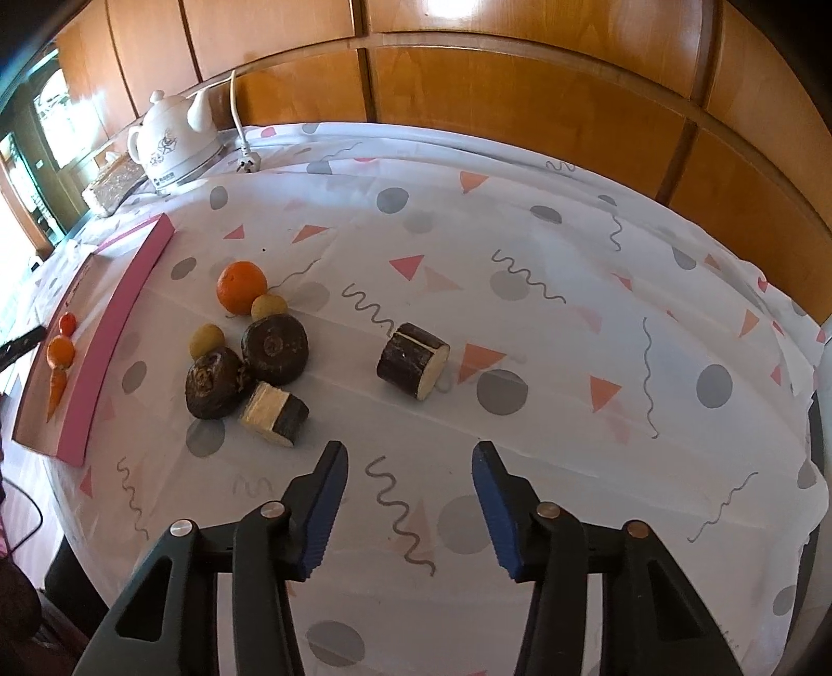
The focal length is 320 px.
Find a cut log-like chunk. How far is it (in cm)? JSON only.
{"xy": [414, 366], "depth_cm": 15.9}
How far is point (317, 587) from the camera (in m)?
0.127
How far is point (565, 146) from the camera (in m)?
0.270
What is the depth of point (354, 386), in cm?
18.7
